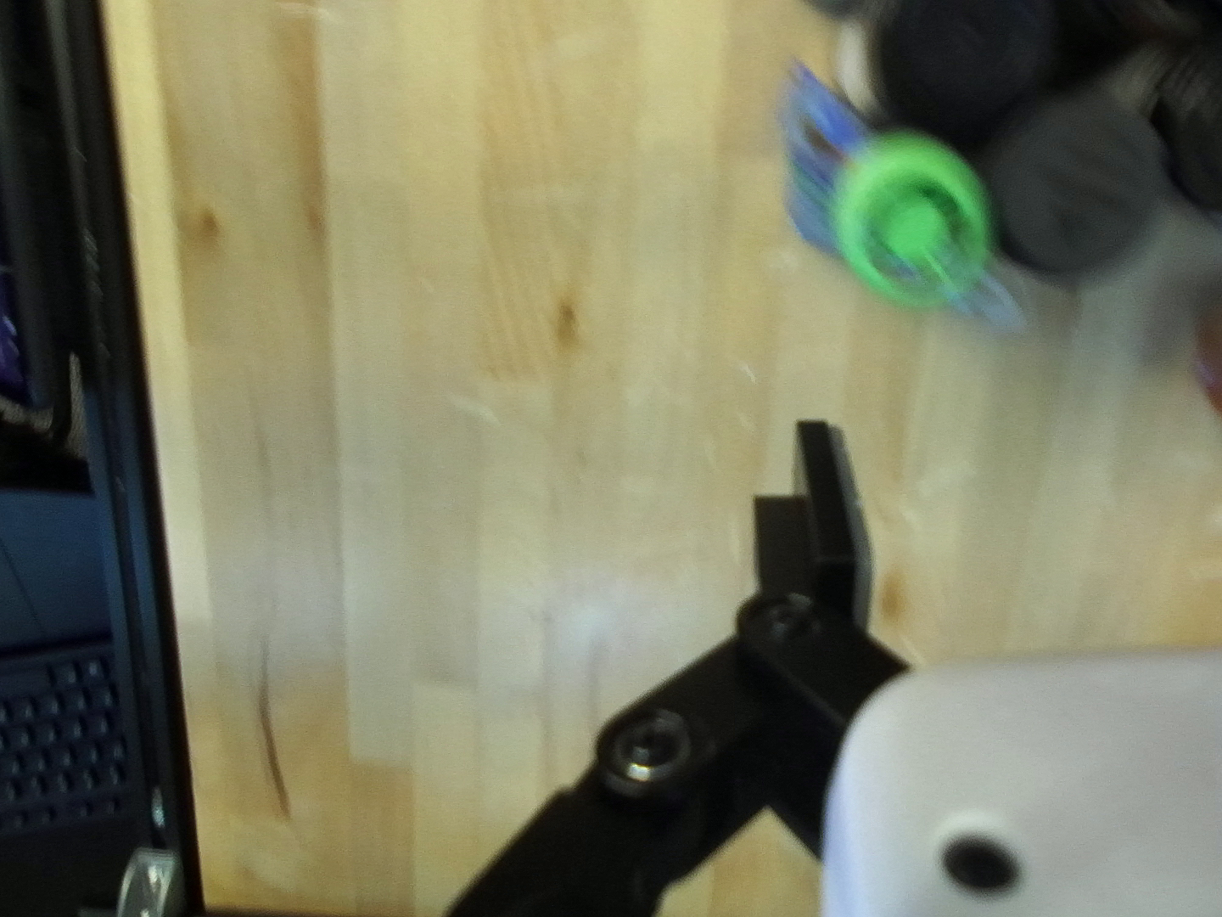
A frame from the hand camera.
Input: Which side of centre would the lt-green cap at (x=910, y=199) appear on in a copy of this photo wrongly mirrored left-to-right twice, right or left?
Output: right
Input: A person stands in front of the camera, facing it. Which of their hands, left or right, is farther from the keyboard at (x=32, y=750)?
Output: left
Input: Compared with the spot now at the image centre, does the lt-green cap at (x=910, y=199) slip out of the picture earlier or later when the camera turns left?
Output: earlier
